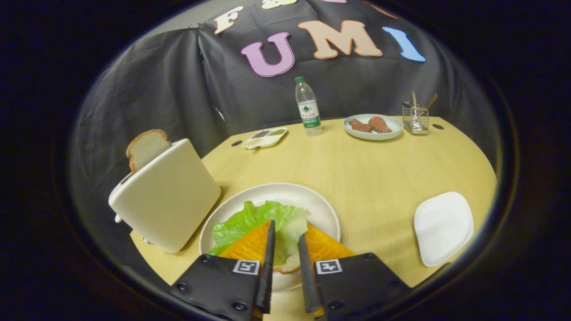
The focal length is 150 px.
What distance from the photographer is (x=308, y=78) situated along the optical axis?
644 mm

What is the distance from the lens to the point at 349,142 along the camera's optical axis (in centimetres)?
41.3

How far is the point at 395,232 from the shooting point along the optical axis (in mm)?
148

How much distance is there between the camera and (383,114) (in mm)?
630

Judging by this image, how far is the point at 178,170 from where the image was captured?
0.698 feet

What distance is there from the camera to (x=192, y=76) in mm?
587

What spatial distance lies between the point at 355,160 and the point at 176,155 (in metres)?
0.387

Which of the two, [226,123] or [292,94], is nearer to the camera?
[292,94]

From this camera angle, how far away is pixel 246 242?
0.099 meters

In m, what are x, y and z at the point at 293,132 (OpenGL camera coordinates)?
(0.020, 0.163, -0.603)

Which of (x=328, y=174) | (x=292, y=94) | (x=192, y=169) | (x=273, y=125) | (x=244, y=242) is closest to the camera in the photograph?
(x=244, y=242)

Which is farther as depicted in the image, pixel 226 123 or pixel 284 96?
pixel 226 123

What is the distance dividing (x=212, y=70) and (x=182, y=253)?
1089 millimetres

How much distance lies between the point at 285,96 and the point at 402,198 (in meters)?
0.797

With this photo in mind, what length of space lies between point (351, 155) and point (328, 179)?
115mm

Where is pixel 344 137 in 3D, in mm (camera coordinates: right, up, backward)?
(184, 110, -452)

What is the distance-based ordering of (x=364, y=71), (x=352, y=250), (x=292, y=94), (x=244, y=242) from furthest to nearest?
1. (x=292, y=94)
2. (x=364, y=71)
3. (x=352, y=250)
4. (x=244, y=242)

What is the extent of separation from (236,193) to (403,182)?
0.374 m

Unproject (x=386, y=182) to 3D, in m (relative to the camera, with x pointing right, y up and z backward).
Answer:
(0.190, -0.035, -0.240)

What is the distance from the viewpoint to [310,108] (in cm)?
45.6

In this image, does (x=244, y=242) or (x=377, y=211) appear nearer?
(x=244, y=242)

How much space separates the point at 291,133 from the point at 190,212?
0.497 meters

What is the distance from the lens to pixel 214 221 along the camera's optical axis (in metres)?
0.222
